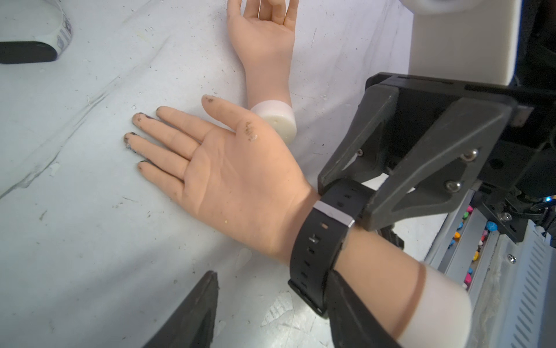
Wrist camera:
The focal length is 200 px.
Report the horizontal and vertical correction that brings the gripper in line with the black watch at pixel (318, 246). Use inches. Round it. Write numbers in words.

One inch right, one inch up

